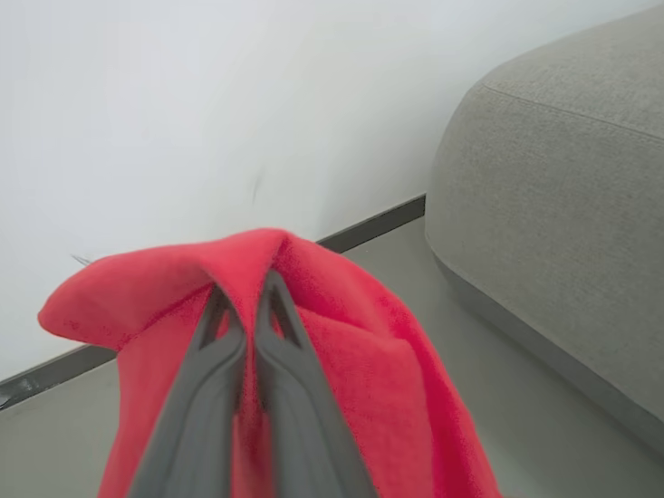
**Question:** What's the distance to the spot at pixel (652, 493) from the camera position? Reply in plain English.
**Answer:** Somewhere near 19.1 inches.

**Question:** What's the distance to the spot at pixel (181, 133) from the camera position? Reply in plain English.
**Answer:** Somewhere near 21.6 inches.

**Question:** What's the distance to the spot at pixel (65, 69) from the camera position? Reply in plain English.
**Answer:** Somewhere near 17.2 inches.

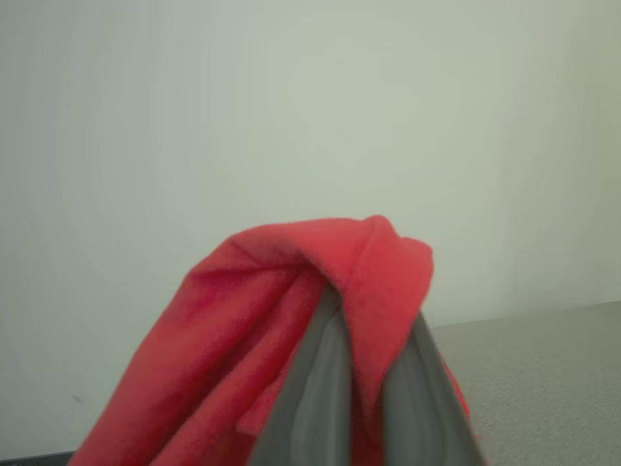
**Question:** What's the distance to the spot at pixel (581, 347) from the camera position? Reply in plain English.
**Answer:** Somewhere near 19.1 inches.

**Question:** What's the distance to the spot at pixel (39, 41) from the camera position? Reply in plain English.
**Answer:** Somewhere near 27.1 inches.

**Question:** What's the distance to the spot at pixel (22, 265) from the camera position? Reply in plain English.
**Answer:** Somewhere near 29.6 inches.

